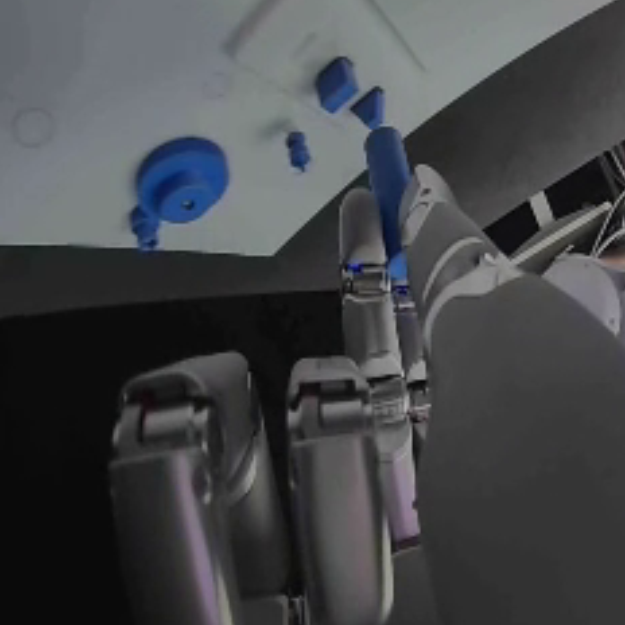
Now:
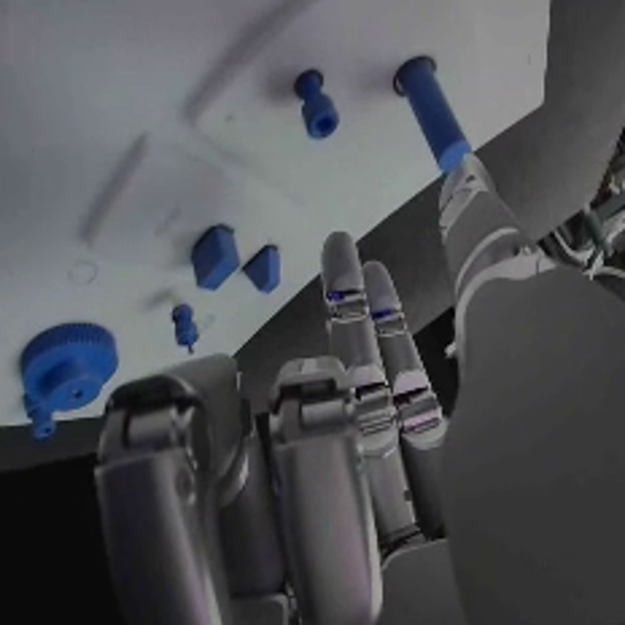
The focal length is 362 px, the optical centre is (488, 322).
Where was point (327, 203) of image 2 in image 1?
[431, 57]
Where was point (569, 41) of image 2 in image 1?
out of view
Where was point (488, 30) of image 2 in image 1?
out of view
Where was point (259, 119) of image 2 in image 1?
out of view
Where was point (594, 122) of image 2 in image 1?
out of view
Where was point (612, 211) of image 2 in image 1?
out of view
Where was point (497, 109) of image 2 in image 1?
out of view
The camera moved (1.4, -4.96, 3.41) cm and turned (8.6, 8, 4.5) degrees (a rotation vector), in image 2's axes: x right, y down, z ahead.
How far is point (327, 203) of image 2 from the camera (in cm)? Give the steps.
Match in image 1: (431, 57)
Lens distortion: too large to triangulate
Depth ≈ 19.6 cm
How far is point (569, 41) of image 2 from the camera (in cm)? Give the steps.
Match in image 1: out of view, so can't triangulate
Depth ≈ 21.1 cm
